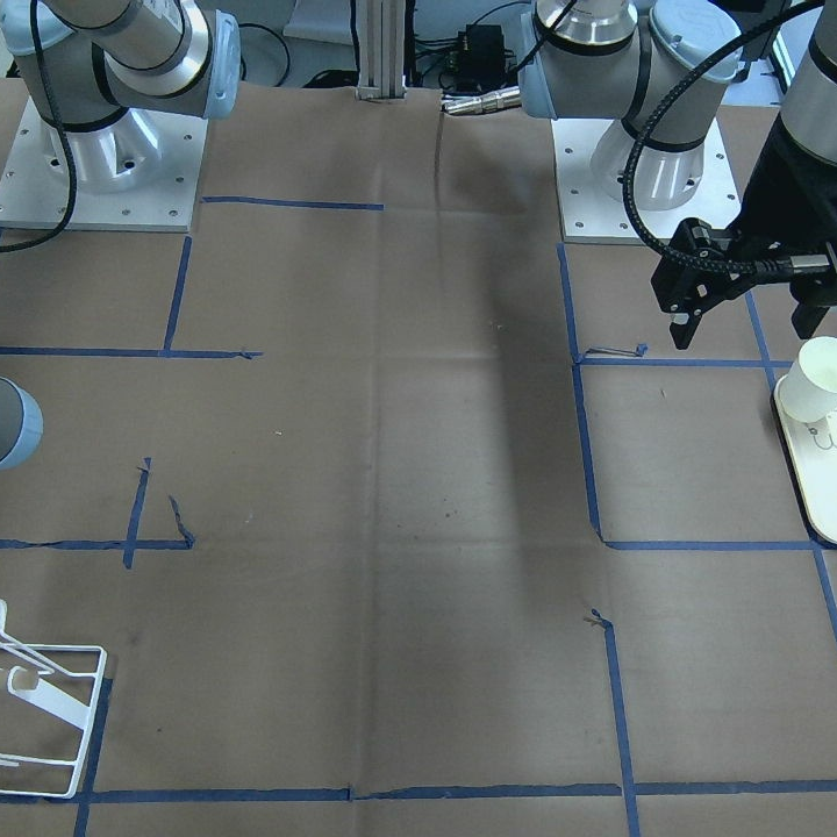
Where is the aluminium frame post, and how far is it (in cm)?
(381, 24), 109.0 cm
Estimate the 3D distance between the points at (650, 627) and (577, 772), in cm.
16.4
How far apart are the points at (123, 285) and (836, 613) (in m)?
0.899
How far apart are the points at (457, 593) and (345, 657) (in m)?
0.128
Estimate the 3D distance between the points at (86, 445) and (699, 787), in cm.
72.0
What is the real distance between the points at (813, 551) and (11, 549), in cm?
84.3
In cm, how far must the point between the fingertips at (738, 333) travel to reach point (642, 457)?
35.1
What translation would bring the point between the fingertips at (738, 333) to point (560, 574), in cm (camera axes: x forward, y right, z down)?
26.3, -8.8, 22.3
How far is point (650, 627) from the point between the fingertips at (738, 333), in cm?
36.5
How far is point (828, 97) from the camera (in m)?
0.401
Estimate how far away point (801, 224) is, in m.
0.454
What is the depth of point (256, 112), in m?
1.168
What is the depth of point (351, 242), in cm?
105.3
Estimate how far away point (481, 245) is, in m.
1.067
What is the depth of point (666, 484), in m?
0.907
